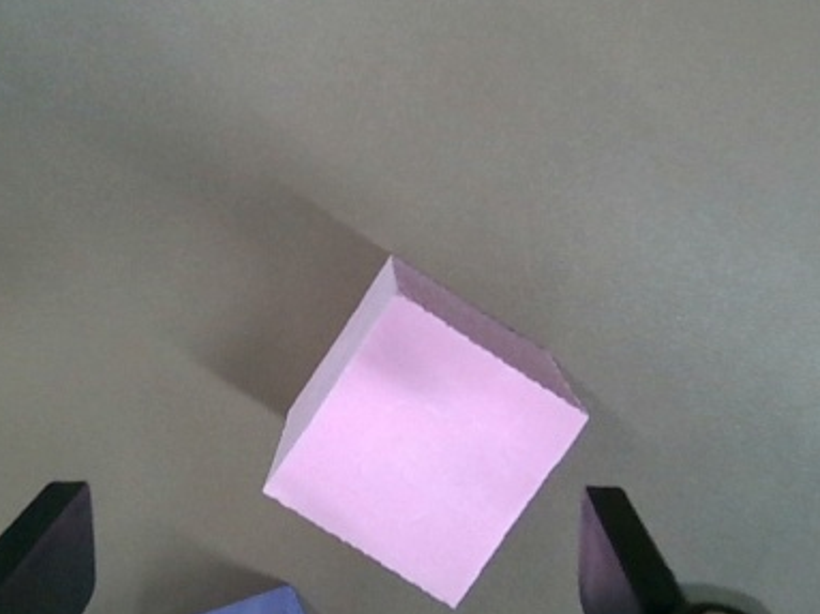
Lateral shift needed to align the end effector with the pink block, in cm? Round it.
right 2 cm
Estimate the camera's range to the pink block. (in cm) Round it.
21 cm
